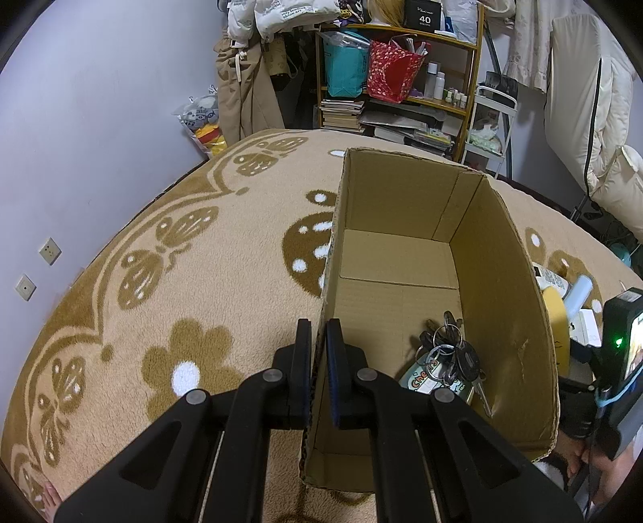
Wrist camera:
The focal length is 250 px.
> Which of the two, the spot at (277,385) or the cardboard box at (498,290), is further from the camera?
It's the cardboard box at (498,290).
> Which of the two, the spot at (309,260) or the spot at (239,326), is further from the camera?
It's the spot at (309,260).
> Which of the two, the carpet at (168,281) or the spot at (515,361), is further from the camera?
It's the carpet at (168,281).
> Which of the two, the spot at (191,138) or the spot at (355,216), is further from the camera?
It's the spot at (191,138).
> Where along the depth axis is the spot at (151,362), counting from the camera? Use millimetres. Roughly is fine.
Around 192 mm.
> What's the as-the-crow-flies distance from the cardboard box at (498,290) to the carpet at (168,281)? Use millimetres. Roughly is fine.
approx 340 mm
